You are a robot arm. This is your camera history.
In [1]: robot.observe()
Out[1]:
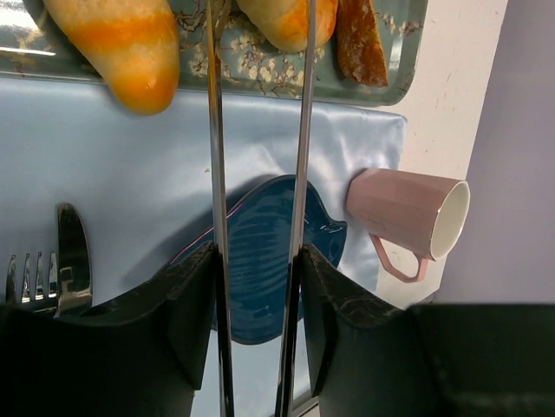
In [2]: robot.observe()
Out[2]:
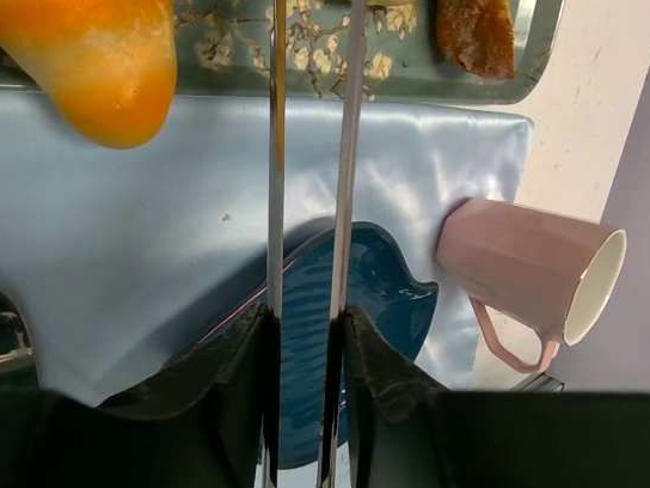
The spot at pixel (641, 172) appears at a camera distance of 63.2 cm.
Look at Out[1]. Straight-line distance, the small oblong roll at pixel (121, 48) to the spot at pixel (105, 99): 4.5 cm.
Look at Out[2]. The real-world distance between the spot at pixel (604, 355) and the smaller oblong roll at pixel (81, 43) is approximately 79.5 cm.
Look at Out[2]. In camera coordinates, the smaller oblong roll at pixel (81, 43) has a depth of 12.6 cm.
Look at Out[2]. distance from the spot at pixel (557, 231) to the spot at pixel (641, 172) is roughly 43.9 cm
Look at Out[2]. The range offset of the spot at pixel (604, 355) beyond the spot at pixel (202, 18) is 52.0 cm.
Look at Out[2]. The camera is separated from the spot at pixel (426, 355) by 40.6 cm.
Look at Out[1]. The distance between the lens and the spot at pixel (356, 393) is 6.5 cm.
